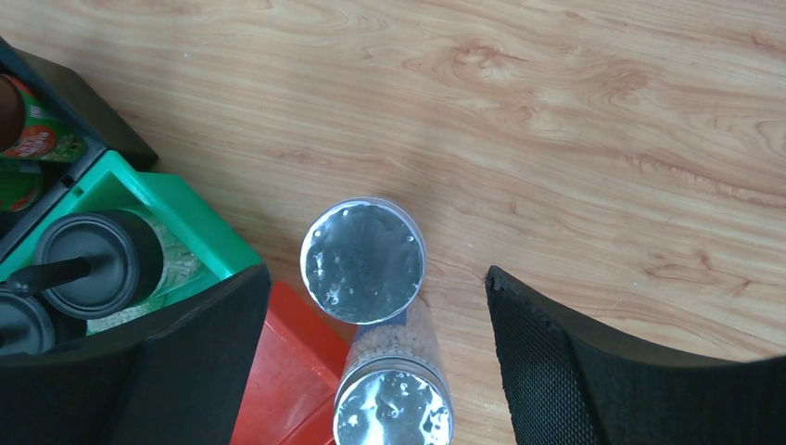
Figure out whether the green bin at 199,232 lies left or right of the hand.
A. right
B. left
B
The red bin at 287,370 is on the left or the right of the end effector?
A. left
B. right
A
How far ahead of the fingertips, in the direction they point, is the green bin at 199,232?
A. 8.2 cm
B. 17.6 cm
A
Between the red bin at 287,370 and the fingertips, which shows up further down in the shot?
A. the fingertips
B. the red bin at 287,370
B
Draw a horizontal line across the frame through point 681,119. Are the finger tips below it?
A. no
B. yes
B
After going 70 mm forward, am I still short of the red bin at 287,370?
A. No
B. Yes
A
